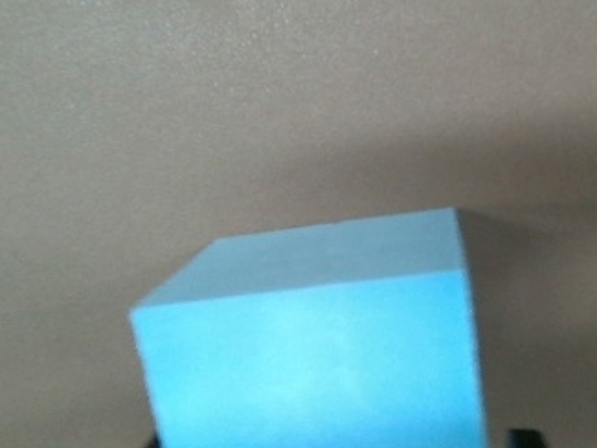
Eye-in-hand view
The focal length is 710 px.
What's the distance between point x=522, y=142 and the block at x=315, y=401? approximately 8.7 cm
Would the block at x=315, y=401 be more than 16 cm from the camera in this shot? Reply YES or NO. NO
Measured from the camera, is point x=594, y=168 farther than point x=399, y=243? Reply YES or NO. YES
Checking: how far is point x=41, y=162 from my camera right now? approximately 19.3 cm
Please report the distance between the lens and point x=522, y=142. approximately 17.0 cm
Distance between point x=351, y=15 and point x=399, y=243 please approximately 6.2 cm
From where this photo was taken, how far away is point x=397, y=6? approximately 16.9 cm
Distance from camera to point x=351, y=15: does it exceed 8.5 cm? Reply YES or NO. YES
